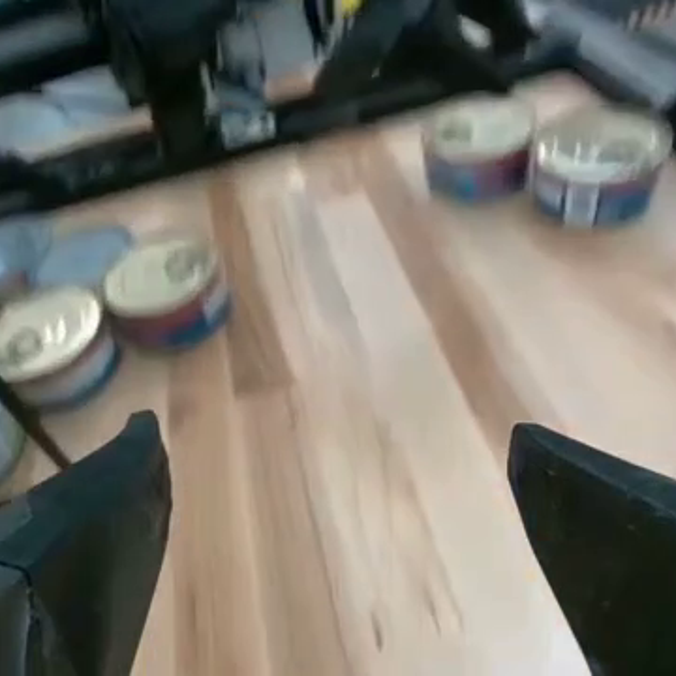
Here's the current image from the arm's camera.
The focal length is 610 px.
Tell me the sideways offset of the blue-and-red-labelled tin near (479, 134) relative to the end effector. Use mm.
130 millimeters right or so.
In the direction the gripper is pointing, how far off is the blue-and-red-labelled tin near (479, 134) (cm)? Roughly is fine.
About 39 centimeters, forward only.
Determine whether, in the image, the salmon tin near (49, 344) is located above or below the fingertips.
The salmon tin near (49, 344) appears above the fingertips in the image.
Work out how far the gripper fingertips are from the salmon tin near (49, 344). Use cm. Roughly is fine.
Looks like 33 centimeters.
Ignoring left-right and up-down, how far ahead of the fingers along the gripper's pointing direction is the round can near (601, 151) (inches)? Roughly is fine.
About 13 inches.
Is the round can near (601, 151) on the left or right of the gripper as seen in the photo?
Right for the round can near (601, 151).
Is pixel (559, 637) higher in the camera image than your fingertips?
No.
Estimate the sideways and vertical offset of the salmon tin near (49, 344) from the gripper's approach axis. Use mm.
It's 166 millimeters left and 83 millimeters down in the gripper's frame.
